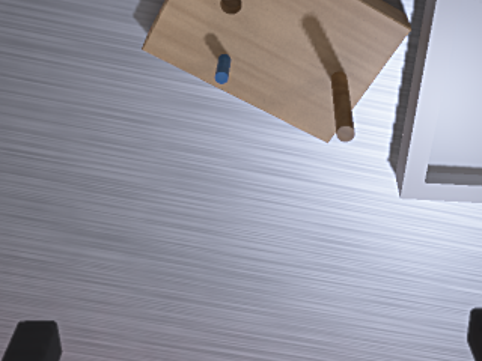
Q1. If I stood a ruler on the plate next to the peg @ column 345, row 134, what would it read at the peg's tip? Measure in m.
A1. approx. 0.039 m

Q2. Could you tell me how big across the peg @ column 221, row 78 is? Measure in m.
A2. approx. 0.005 m

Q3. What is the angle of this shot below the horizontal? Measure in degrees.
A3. approx. 55°

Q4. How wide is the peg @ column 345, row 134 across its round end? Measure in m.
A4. approx. 0.006 m

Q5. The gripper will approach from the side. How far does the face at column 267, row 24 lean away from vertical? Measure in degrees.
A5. approx. 90°

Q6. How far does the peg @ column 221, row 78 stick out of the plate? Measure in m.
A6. approx. 0.015 m

